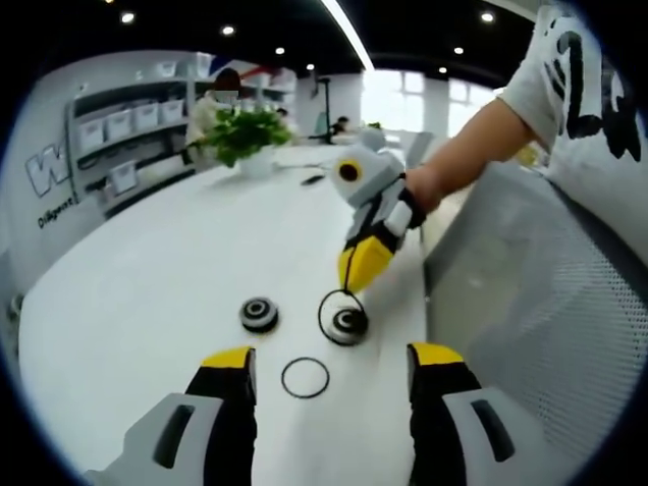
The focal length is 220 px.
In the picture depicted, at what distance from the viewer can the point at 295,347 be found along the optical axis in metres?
0.20

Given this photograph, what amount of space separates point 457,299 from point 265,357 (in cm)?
23.2

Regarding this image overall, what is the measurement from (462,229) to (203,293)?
37.7cm

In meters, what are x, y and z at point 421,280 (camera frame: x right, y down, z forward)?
(0.135, 0.052, 0.277)

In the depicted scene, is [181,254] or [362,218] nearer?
[362,218]

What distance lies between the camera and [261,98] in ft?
9.45

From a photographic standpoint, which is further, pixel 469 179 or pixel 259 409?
pixel 469 179

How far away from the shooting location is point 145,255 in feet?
1.19

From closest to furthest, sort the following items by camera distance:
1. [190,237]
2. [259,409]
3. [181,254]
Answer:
1. [259,409]
2. [181,254]
3. [190,237]

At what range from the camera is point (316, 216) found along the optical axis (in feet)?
1.52

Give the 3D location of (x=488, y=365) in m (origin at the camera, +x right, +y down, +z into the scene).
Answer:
(0.148, 0.109, 0.130)

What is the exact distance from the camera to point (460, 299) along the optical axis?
224 mm

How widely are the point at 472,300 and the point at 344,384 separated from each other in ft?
0.54

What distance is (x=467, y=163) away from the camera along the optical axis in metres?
0.24

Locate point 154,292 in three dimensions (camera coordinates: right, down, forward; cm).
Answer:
(-27.1, 7.7, 26.2)

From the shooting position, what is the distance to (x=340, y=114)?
4.35m

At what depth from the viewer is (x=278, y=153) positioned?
1484 mm

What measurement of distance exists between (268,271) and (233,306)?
0.08m

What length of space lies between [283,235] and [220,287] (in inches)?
6.21

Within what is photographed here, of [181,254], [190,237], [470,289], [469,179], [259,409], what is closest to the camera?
[259,409]

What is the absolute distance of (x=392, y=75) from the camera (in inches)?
144.62

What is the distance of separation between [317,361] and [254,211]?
1.362 feet
